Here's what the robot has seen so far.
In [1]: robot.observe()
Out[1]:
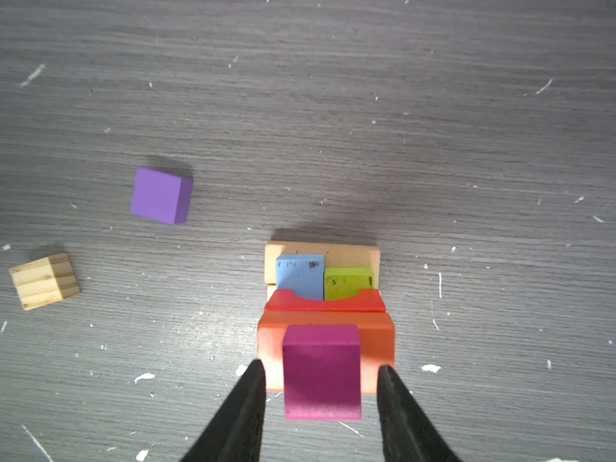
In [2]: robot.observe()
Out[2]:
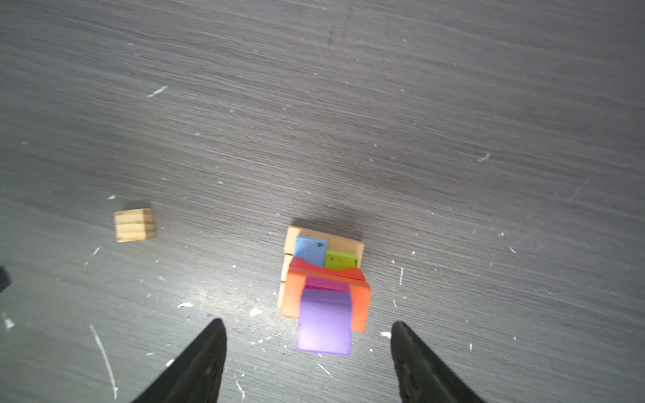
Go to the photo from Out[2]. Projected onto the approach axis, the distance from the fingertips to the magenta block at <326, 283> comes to 2in.
